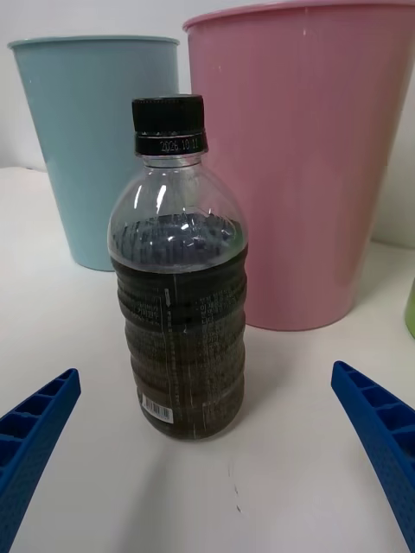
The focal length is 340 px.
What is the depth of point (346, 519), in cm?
16.5
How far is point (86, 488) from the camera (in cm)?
18.2
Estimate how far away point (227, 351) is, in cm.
17.7
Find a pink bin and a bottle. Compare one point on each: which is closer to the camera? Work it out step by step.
Pink bin: at (306, 123), depth ≈ 20.1 cm
Bottle: at (177, 252), depth ≈ 14.2 cm
Depths: 14.2 < 20.1
Closer to the camera: bottle
